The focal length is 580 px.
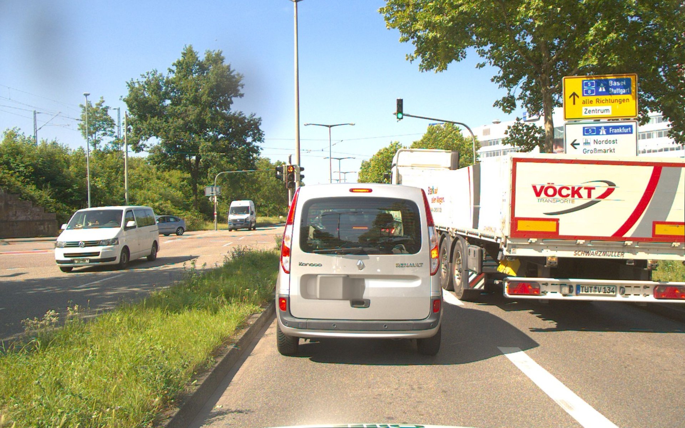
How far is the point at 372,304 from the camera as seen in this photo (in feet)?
18.5

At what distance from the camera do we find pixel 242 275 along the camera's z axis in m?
10.5

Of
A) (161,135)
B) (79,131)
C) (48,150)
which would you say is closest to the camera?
(48,150)

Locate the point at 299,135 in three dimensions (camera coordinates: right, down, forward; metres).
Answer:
(-2.06, -3.03, 24.35)

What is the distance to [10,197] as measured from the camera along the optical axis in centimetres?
4040

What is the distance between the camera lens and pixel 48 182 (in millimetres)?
45204

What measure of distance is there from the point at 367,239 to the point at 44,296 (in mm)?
8729

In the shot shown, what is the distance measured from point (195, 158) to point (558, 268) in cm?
6821

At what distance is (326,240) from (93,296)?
7304mm

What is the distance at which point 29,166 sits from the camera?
142 feet

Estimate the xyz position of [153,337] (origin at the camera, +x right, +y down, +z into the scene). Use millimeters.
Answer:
(-1966, 1217, 5808)

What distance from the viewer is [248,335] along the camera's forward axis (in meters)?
6.64

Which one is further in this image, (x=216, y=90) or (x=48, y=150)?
(x=216, y=90)

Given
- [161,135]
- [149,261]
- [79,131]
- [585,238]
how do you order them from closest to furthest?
[585,238], [149,261], [79,131], [161,135]

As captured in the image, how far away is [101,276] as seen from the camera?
1552 centimetres

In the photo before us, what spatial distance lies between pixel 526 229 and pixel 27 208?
42116 mm

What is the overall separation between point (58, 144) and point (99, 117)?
222 inches

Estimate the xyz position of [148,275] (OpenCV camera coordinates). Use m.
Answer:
(-5.25, 1.62, 15.12)

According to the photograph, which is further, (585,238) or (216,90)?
(216,90)

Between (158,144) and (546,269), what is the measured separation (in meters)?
70.9

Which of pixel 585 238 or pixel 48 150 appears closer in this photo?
pixel 585 238

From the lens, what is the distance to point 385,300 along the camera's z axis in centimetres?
568

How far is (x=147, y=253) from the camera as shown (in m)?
19.5
